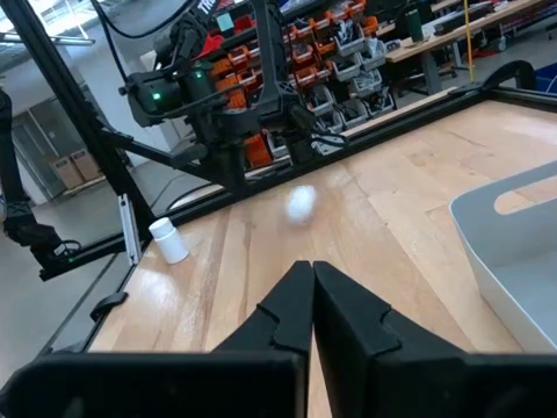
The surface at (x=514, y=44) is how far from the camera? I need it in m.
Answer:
approx. 3.99 m
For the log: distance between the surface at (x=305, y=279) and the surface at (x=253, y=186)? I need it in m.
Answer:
approx. 0.70 m
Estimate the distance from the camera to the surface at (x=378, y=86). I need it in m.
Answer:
approx. 2.38 m
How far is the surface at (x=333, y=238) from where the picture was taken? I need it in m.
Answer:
approx. 0.50 m
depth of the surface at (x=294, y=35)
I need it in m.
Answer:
approx. 2.23 m
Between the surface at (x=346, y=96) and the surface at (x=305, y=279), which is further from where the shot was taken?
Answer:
the surface at (x=346, y=96)
